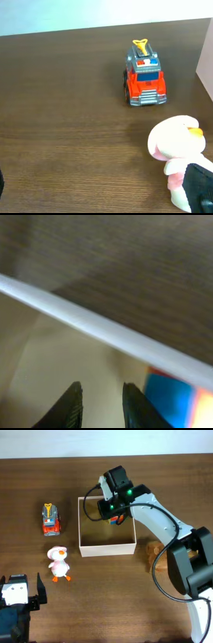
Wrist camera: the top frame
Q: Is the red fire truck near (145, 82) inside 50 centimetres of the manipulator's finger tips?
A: yes
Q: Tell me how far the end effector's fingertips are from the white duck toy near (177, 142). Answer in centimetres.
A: 14.9 centimetres
